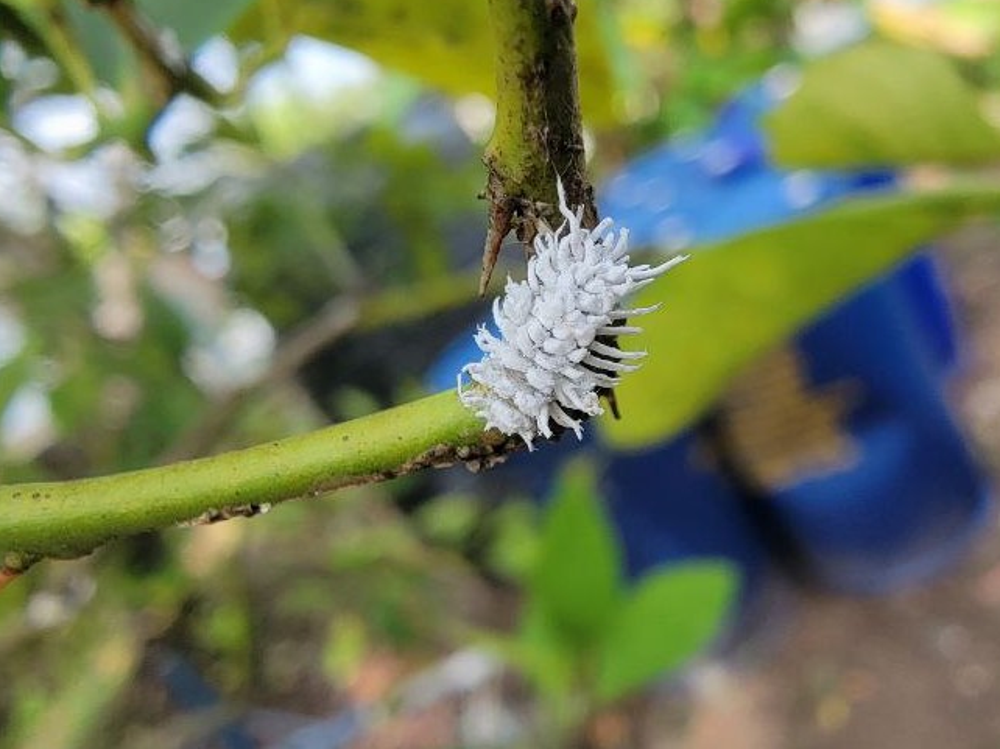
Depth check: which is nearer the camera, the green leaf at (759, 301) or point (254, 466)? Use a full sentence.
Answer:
Looking at the green leaf at (759, 301) and point (254, 466), what sits nearer the lens is point (254, 466).
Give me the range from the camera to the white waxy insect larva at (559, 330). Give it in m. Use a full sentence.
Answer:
The depth at the white waxy insect larva at (559, 330) is 0.078 metres.
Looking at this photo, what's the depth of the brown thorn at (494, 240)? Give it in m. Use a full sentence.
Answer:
Judging by eye, the brown thorn at (494, 240) is 0.077 metres from the camera.
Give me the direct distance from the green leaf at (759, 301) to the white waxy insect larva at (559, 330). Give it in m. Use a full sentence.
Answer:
Between the green leaf at (759, 301) and the white waxy insect larva at (559, 330), the distance is 0.077 metres.
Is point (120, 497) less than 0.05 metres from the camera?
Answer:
nope
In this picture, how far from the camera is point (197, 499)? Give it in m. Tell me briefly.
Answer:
In camera coordinates, point (197, 499) has a depth of 0.077 metres.
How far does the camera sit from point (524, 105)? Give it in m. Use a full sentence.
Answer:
Judging by eye, point (524, 105) is 0.075 metres from the camera.
